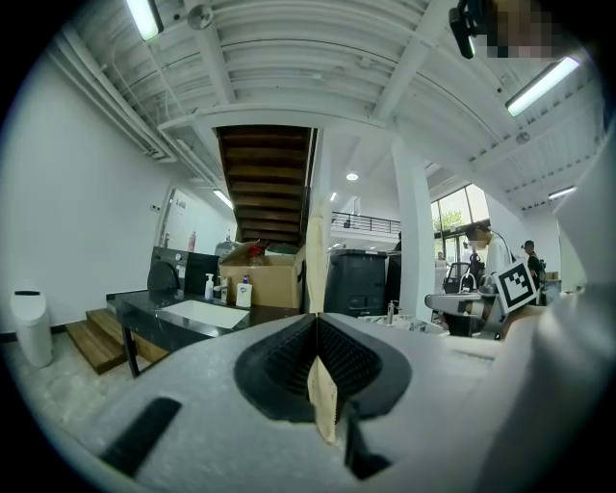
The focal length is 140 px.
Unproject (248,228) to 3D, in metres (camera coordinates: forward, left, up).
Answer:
(2.721, 1.251, 0.313)

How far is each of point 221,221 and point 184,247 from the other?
157.5 cm

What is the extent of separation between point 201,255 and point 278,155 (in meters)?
1.56

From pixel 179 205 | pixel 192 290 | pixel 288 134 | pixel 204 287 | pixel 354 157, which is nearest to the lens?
pixel 192 290

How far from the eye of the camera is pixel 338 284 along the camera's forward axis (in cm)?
130.3

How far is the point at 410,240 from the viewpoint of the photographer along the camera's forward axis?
118.3cm

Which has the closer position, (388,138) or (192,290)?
(192,290)

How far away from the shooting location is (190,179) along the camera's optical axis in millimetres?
2364

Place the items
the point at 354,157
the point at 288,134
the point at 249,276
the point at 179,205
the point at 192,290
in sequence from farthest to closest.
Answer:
the point at 354,157 → the point at 179,205 → the point at 288,134 → the point at 192,290 → the point at 249,276

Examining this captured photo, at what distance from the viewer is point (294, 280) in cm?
92.1

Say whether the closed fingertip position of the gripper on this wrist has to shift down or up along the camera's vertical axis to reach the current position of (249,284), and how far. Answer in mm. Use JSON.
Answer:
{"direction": "down", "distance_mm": 199}

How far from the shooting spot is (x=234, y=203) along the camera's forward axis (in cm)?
229.5

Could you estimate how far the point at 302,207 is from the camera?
93.92 inches

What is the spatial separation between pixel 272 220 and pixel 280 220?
0.561 feet

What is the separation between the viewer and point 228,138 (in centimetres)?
150.2

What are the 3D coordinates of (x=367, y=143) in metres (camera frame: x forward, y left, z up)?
(2.898, -1.290, 2.368)

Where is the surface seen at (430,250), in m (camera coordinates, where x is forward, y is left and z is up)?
(1.067, -1.037, -0.056)

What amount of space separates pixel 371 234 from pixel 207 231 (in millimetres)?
5646

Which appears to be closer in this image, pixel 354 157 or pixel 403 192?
pixel 403 192

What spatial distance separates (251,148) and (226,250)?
1.50 metres

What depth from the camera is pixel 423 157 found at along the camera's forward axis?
1232 millimetres

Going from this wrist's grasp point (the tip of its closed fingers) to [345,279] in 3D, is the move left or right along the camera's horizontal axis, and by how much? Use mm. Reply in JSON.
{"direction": "right", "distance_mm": 289}

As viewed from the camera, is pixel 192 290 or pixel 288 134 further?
pixel 288 134

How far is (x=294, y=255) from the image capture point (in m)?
1.48

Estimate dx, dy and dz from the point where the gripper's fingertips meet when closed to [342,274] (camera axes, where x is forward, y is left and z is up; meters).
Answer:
(1.192, -0.267, -0.227)

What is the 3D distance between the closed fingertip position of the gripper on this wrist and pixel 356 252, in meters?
1.25

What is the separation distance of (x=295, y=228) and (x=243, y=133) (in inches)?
71.67
